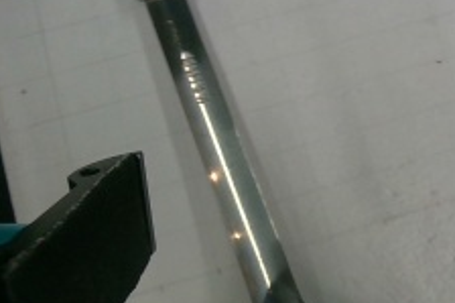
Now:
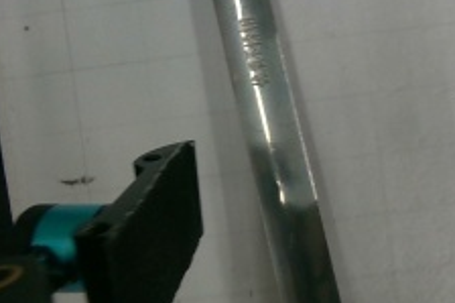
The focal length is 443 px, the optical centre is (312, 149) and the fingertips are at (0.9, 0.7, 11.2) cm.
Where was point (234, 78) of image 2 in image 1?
[185, 105]
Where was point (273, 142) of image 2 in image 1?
[219, 144]
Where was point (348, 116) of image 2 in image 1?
[276, 120]
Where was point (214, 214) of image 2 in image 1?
[183, 211]
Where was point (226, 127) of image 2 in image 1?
[184, 142]
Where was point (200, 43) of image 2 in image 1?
[156, 83]
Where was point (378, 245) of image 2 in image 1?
[315, 215]
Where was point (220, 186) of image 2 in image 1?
[184, 188]
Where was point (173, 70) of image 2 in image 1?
[138, 106]
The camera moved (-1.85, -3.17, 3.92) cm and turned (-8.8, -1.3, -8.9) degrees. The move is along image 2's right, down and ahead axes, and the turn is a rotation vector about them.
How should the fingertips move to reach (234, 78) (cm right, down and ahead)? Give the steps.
Same point in image 1: (185, 105)
Lens distortion: small
Without the rotation = (185, 105) rotated by (8.8, 1.3, 8.9) degrees = (206, 16)
Parallax in y = 16 − 78 = -62 px
Pixels from centre = 16 − 149 = -133 px
Depth = (focal length × move down − pixels from centre × move ahead) / parallax = (443 × (-3.17) − (-133) × 3.92) / (-62) = (-1404.31 − (-521.36)) / (-62) = -882.95 / (-62) = 14.2 cm
Right of the camera = (x − centre x) × depth / focal length = (234 − 312) × 14.2 / 443 = -2.5 cm
Down from the camera = (y − centre y) × depth / focal length = (78 − 149) × 14.2 / 443 = -2.3 cm
From the fingertips = (right, down, depth) − fingertips = (-2.5, -2.3, 14.2) − (0.9, 0.7, 11.2) = (-3.4, -3.0, 3.0) cm
Is that point where the fingertips would close? no
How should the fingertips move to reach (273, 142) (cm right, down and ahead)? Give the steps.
Same point in image 1: (219, 144)
Lens distortion: small
Without the rotation = (219, 144) rotated by (8.8, 1.3, 8.9) degrees = (235, 62)
Parallax in y = 62 − 142 = -80 px
Pixels from centre = 62 − 149 = -87 px
Depth = (focal length × move down − pixels from centre × move ahead) / parallax = (443 × (-3.17) − (-87) × 3.92) / (-80) = (-1404.31 − (-341.04)) / (-80) = -1063.27 / (-80) = 13.3 cm
Right of the camera = (x − centre x) × depth / focal length = (273 − 312) × 13.3 / 443 = -1.2 cm
Down from the camera = (y − centre y) × depth / focal length = (142 − 149) × 13.3 / 443 = -0.2 cm
From the fingertips = (right, down, depth) − fingertips = (-1.2, -0.2, 13.3) − (0.9, 0.7, 11.2) = (-2.1, -0.9, 2.1) cm
Is that point where the fingertips would close? no
